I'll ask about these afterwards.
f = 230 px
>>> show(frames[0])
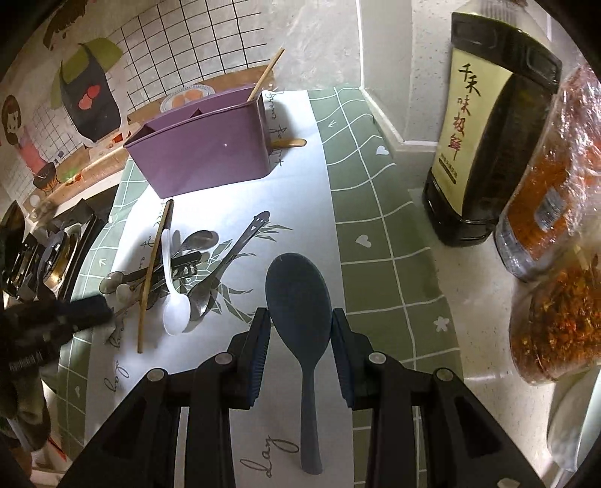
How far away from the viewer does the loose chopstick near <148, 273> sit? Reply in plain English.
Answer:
It's roughly 21.3 centimetres from the lens.
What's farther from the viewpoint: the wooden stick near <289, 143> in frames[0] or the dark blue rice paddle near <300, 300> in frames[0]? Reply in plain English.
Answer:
the wooden stick
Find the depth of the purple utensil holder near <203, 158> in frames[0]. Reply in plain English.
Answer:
The camera is 24.7 centimetres from the purple utensil holder near <203, 158> in frames[0].
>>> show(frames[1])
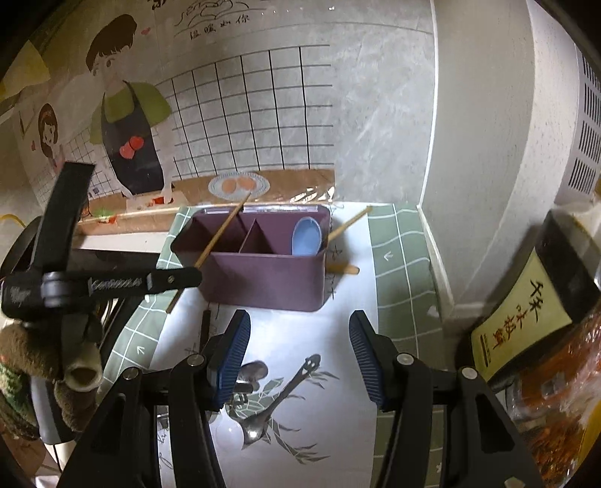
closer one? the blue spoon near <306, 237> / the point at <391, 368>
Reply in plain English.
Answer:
The point at <391, 368> is the nearer one.
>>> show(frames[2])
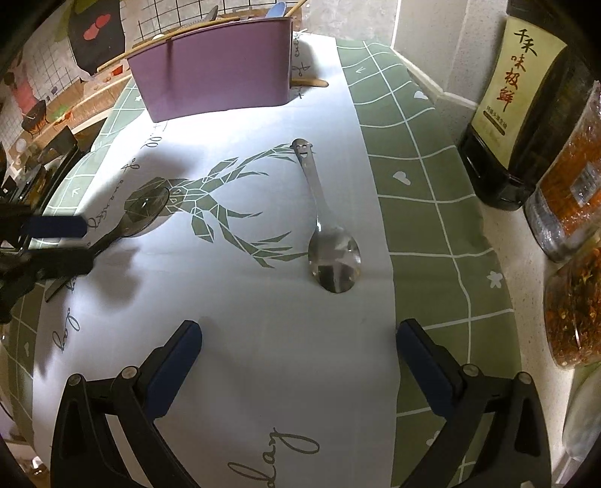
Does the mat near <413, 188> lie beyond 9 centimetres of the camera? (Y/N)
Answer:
Y
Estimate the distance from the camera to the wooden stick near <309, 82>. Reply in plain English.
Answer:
24.2 centimetres or so.
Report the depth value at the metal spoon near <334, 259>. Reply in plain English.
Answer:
The depth is 13.0 centimetres.
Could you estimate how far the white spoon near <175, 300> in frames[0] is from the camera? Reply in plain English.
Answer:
Looks like 20.3 centimetres.
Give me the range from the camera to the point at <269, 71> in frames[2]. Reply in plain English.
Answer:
The point at <269, 71> in frames[2] sits about 17.6 centimetres away.
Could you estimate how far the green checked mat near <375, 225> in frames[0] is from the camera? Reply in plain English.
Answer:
The green checked mat near <375, 225> in frames[0] sits about 21.9 centimetres away.
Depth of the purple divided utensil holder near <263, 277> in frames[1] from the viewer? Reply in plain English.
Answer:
The depth is 26.7 centimetres.
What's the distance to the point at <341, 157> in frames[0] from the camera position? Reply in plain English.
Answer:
Looks like 27.0 centimetres.
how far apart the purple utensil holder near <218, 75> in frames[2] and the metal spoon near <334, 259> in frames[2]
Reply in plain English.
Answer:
Looks like 21.9 centimetres.
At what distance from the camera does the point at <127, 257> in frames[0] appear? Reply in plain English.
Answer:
About 24.7 centimetres from the camera.
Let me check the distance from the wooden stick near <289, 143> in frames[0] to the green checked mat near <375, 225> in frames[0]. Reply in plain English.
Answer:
Roughly 19.0 centimetres in a straight line.
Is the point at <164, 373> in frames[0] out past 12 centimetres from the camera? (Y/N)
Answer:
N
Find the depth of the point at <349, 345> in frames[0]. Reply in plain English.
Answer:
The camera is 8.4 centimetres from the point at <349, 345> in frames[0].
